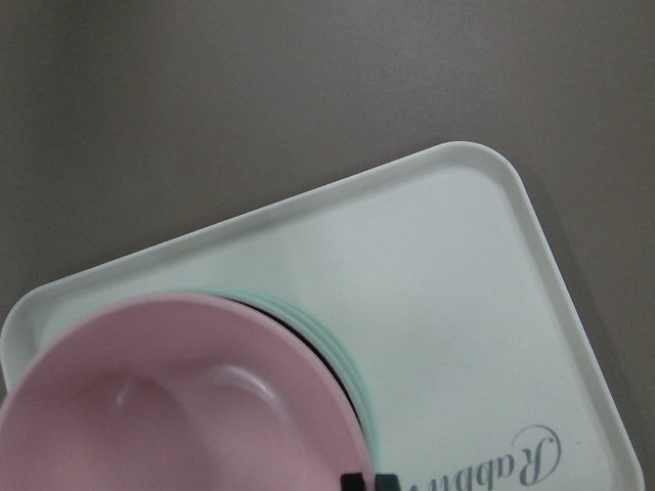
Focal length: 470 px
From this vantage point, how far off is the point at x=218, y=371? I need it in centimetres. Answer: 22.7
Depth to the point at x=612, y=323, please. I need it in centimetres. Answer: 25.3
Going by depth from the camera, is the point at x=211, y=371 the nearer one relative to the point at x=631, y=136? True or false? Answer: true
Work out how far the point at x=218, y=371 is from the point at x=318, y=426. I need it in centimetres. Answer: 5.5
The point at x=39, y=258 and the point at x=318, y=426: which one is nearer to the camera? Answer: point at x=318, y=426
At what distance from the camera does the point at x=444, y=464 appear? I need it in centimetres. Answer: 24.9
